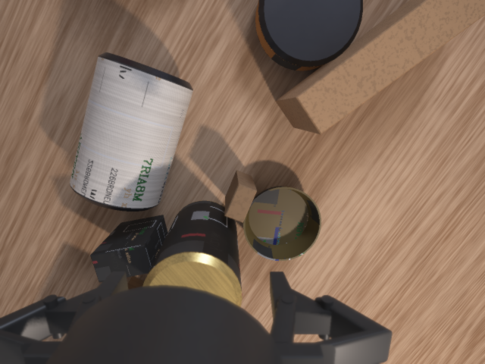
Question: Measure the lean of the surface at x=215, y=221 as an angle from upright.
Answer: 0 deg.

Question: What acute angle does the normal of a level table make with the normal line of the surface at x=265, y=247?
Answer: 75 deg.

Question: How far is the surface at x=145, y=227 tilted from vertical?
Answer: 0 deg.

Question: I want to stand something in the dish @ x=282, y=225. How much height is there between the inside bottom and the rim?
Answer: 2.2 cm.

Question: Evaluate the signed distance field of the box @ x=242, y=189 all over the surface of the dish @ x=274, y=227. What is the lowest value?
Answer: 0.4 cm.

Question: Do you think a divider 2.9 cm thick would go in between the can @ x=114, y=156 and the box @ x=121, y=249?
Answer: No.

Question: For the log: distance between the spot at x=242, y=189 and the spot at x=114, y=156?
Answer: 9.9 cm.

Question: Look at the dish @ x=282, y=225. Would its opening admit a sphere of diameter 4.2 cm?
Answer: Yes.

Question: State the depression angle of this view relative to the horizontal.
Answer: 76 deg.

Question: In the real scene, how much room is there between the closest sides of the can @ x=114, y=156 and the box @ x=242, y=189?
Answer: 5.6 cm.

